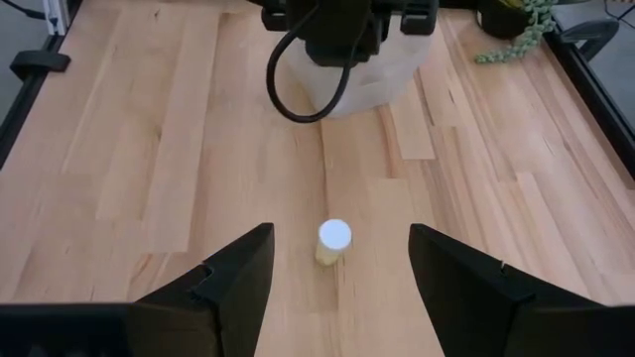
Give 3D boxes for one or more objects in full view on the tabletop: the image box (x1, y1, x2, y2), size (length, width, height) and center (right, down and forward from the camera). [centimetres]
1. small white cylinder: [316, 219, 352, 266], [2.6, 2.5, 6.2], [1.2, 6.0, 28.5] cm

